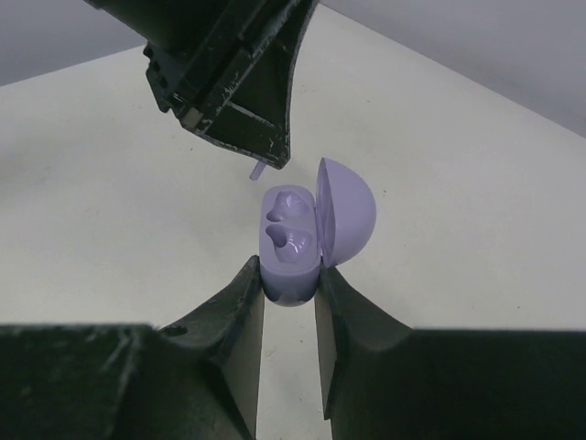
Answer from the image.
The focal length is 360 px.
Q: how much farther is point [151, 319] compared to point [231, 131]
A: 3.8 in
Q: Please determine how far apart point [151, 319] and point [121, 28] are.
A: 22.5 in
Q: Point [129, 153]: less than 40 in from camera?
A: Yes
